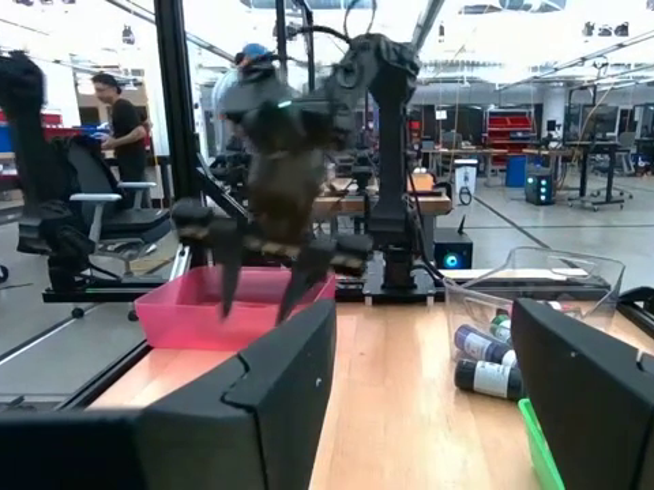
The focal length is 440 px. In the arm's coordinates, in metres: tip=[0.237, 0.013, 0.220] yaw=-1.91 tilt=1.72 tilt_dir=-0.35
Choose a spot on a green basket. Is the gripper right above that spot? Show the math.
Green basket: pixel (540, 460)
Where the gripper would land: below the picture
Offset right in the picture ≈ 0.113 m
Offset up in the picture ≈ 0.215 m
Picture right, in the arm's axes = (cos(yaw), sin(yaw)) = (cos(-1.91), sin(-1.91)) = (-0.333, -0.943)
Picture up, in the arm's axes = (-sin(yaw), cos(yaw)) = (0.943, -0.333)
Move = offset right × picture right + offset up × picture up = 0.113 × (-0.333, -0.943) + 0.215 × (0.943, -0.333) = (0.165, -0.178) m
Goal = tip + move = (0.237, 0.013) + (0.165, -0.178) = (0.402, -0.165) m
Length of the move = √(0.165² + (-0.178)²) = 0.243 m
Lined up (within 0.02 m)? 0.243 ≥ 0.02, so no
